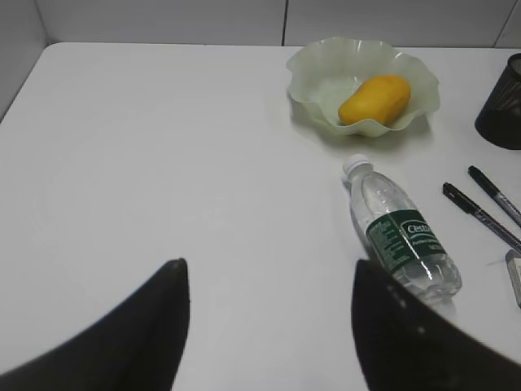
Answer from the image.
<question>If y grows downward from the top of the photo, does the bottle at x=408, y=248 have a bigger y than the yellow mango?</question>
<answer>Yes.</answer>
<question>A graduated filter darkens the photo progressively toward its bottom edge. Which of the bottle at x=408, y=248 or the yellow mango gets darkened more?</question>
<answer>The bottle.</answer>
